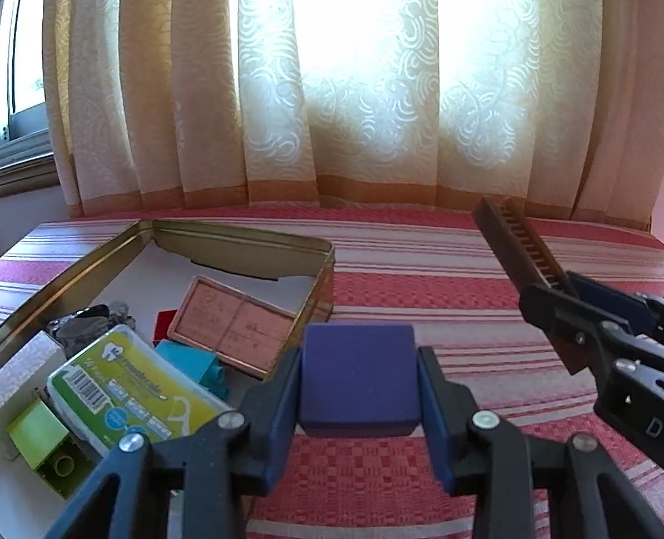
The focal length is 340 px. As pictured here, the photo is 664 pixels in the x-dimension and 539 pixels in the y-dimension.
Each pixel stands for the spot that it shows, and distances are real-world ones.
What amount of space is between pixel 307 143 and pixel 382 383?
359 mm

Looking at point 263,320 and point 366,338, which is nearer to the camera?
point 366,338

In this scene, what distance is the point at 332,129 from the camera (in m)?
0.424

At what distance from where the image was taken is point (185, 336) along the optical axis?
177 mm

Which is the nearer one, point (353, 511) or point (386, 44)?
point (353, 511)

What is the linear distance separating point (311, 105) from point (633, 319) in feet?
1.390

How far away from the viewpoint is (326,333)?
0.115 m

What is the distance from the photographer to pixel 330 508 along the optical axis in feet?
0.436

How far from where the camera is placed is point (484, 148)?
41.1 centimetres

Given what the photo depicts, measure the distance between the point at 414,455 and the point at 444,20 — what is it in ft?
1.497

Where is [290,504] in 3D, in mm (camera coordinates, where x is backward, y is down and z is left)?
(-134, 113, 22)

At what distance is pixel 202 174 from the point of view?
0.417 meters

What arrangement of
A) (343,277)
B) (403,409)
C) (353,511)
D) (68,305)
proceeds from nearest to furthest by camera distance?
(403,409), (353,511), (68,305), (343,277)

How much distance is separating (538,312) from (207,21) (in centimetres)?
42.3

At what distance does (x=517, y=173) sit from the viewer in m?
0.425

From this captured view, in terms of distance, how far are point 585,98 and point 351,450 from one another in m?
0.542

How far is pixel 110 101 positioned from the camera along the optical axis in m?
0.338

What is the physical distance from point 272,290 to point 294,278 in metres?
0.021

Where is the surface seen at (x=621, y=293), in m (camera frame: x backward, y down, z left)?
(-0.115, 0.011, -0.133)

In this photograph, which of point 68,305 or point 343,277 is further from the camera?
point 343,277

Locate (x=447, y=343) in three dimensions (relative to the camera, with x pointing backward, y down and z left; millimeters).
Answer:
(-237, 55, -85)

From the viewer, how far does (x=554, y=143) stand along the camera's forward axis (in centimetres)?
40.8

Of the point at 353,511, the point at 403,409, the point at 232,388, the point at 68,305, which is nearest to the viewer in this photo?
the point at 403,409
